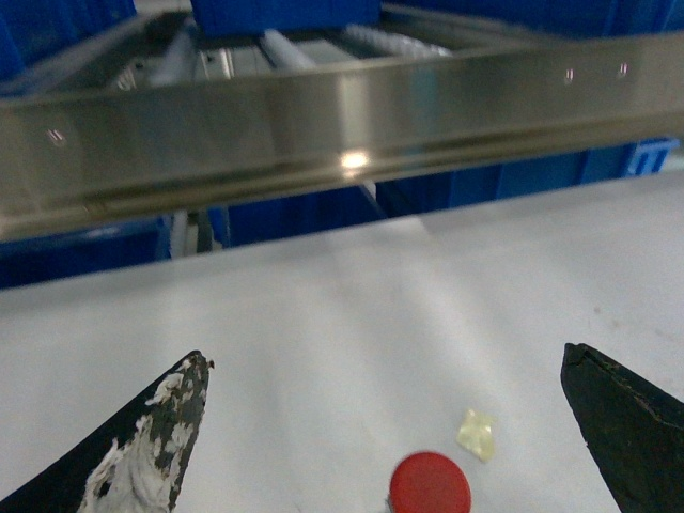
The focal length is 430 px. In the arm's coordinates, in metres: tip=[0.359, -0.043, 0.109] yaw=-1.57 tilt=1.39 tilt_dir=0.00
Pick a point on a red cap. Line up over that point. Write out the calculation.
Red cap: pixel (429, 483)
Spot straight below the gripper: below the image
Gap right in the image ~ 0.029 m
Gap up in the image ~ 0.024 m
Image right, in the arm's axes = (cos(yaw), sin(yaw)) = (cos(-1.57), sin(-1.57)) = (0.001, -1.000)
Image up, in the arm's axes = (-sin(yaw), cos(yaw)) = (1.000, 0.001)
Move = gap right * image right + gap up * image up = 0.029 * (0.001, -1.000) + 0.024 * (1.000, 0.001) = (0.024, -0.029) m
Goal = tip + move = (0.359, -0.043) + (0.024, -0.029) = (0.383, -0.072) m
Length of the move = sqrt(0.024**2 + (-0.029)**2) = 0.038 m
Lined up before moving (within 0.02 m)? 0.038 >= 0.02, so no
